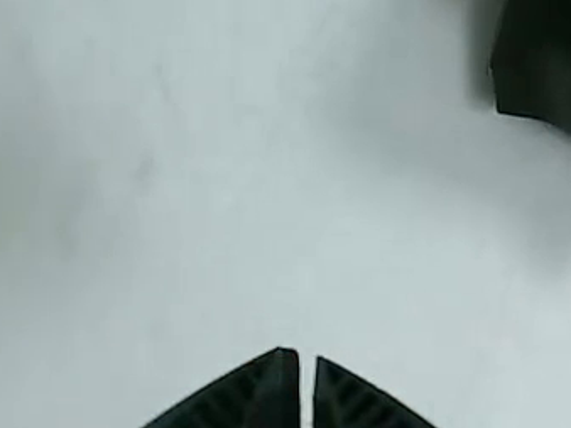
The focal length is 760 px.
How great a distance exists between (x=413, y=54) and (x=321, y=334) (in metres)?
0.092

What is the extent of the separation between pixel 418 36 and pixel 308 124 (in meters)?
0.048

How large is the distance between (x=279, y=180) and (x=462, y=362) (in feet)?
0.255

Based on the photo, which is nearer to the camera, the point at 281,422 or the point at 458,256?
the point at 281,422

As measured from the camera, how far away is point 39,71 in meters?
0.215

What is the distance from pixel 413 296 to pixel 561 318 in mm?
51

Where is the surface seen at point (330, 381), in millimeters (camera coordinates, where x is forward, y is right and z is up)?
(129, 8, -29)

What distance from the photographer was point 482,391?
0.225m

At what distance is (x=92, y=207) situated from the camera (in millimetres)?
211

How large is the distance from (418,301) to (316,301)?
0.032 m

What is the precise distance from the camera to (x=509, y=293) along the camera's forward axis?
0.765 feet

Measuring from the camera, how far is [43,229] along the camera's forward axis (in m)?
0.207

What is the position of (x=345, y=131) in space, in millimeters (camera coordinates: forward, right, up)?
(231, 18, 25)

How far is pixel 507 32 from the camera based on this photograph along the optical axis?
23.1cm

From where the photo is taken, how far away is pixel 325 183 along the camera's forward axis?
0.743 feet

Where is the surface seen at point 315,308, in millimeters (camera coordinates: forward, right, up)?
(219, 8, -27)

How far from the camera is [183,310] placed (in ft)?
0.691

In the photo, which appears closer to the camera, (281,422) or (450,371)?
(281,422)

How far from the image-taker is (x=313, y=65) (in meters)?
0.232

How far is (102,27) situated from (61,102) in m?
0.024
